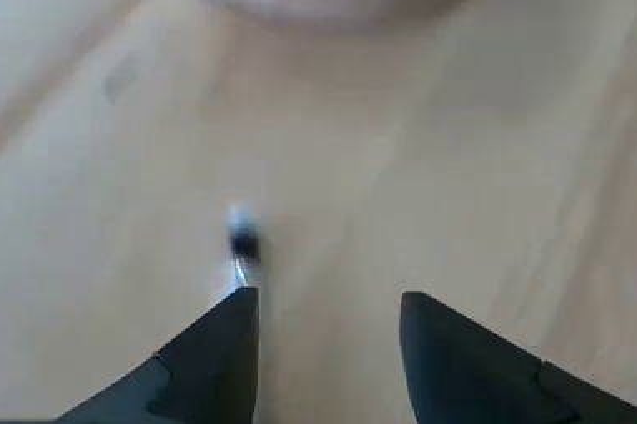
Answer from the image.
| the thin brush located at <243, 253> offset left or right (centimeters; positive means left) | +2.3 |
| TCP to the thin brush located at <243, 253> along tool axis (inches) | 1.6 |
